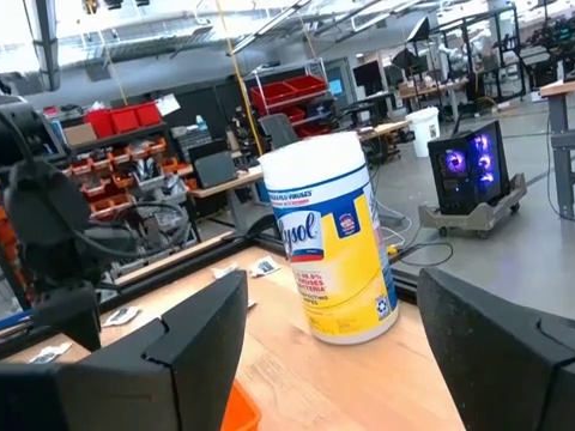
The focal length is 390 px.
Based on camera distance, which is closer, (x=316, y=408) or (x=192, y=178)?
(x=316, y=408)

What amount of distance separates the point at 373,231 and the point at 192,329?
0.340 metres

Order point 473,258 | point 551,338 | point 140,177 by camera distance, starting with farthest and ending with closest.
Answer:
point 140,177 > point 473,258 > point 551,338

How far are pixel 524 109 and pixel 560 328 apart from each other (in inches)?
219.71

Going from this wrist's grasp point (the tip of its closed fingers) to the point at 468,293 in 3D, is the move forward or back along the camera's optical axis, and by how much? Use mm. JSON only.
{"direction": "back", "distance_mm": 23}

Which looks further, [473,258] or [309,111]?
[309,111]

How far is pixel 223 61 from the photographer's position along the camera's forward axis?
202.19 inches

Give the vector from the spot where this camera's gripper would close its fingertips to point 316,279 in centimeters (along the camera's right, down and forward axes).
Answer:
(1.8, 4.7, 29.1)

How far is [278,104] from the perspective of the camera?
3.774m

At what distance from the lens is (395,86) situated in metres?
4.600

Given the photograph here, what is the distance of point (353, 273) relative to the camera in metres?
0.390

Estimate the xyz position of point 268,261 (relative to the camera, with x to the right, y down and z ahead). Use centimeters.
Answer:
(-3.4, 8.5, 71.9)

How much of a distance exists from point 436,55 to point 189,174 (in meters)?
3.728

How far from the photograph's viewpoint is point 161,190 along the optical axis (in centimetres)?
243.6

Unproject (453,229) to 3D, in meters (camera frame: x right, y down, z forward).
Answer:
(1.109, 0.092, 2.571)

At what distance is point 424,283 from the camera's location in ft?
0.333

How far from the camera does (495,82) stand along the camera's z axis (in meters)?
4.705

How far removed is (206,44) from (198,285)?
5.006 m

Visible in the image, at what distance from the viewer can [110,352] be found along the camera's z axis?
6.1 cm

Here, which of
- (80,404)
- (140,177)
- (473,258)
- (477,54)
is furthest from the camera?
(477,54)

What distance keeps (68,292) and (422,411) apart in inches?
13.32

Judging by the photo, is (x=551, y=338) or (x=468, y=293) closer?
(x=551, y=338)

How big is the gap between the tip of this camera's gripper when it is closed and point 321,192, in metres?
0.254

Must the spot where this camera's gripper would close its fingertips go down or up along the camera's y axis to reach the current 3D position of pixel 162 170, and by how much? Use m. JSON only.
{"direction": "up", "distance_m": 0.302}

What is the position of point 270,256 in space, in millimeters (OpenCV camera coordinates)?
(-33, 79, 748)

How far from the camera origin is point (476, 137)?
91.46 inches

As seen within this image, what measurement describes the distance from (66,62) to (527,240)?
16.170 feet
